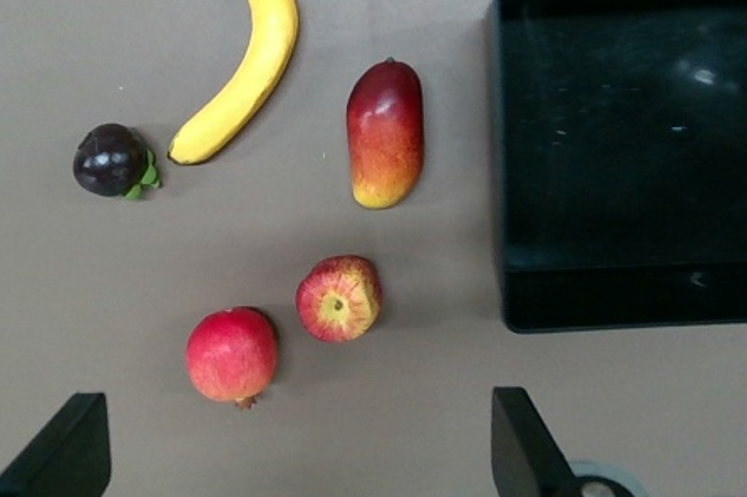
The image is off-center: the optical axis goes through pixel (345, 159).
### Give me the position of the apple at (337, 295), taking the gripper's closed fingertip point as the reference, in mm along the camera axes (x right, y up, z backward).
[4, -47, -360]

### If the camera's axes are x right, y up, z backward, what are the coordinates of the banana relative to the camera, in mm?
[-101, 35, -543]

